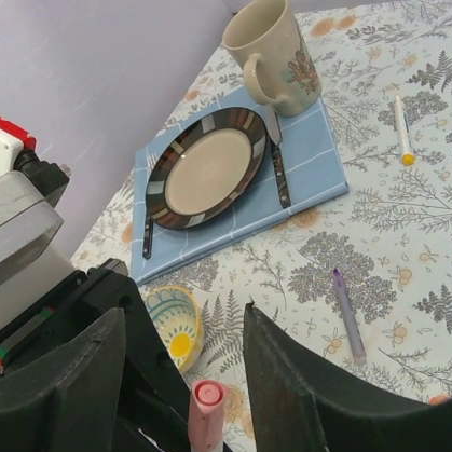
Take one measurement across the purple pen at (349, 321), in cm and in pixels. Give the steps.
True size ≈ 10.3 cm
Edge pixels: (335, 268), (361, 362)
Apparent size = sqrt((361 - 335)^2 + (362 - 268)^2) = 98 px
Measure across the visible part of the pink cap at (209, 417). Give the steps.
True size ≈ 1.2 cm
Edge pixels: (189, 416), (224, 418)
Apparent size = sqrt((224 - 189)^2 + (418 - 416)^2) = 35 px
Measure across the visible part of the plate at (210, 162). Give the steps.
True size ≈ 21.9 cm
Edge pixels: (154, 220), (258, 116)
Apparent size = sqrt((258 - 154)^2 + (220 - 116)^2) = 147 px
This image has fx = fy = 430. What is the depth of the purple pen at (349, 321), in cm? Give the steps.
Distance = focal length * true size / apparent size = 430 * 10.3 / 98 = 45.2 cm
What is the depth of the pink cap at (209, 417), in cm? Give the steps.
Distance = focal length * true size / apparent size = 430 * 1.2 / 35 = 14.7 cm
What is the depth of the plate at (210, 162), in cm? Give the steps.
Distance = focal length * true size / apparent size = 430 * 21.9 / 147 = 64.1 cm
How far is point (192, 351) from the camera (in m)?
0.478
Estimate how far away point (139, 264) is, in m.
0.663
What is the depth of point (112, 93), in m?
0.786
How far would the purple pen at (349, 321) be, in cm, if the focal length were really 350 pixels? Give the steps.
Distance = focal length * true size / apparent size = 350 * 10.3 / 98 = 36.8 cm
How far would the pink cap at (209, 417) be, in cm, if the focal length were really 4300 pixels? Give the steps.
Distance = focal length * true size / apparent size = 4300 * 1.2 / 35 = 147.4 cm
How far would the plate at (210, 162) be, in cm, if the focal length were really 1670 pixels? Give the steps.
Distance = focal length * true size / apparent size = 1670 * 21.9 / 147 = 248.8 cm
